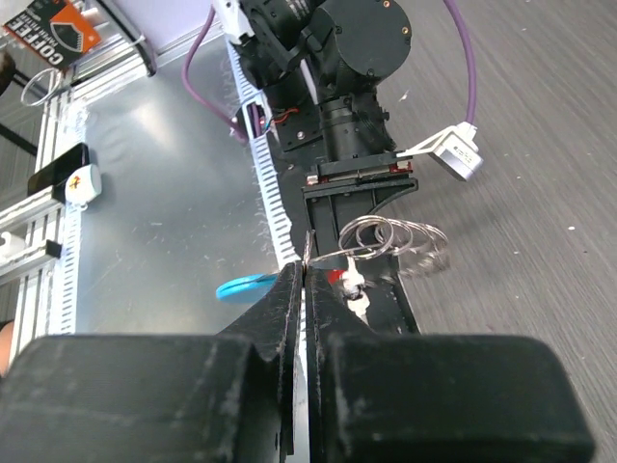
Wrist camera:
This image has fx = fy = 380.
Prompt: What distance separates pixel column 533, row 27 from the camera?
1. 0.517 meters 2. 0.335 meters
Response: 1

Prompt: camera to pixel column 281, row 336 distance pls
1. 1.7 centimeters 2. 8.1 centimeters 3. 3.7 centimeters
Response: 2

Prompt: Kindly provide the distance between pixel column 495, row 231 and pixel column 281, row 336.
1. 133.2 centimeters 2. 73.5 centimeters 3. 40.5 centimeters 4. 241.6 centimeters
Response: 3

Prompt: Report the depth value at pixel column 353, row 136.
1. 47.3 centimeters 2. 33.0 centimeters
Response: 2

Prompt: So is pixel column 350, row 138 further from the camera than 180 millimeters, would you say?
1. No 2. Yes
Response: 2

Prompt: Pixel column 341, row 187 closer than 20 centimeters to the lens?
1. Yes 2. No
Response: 2

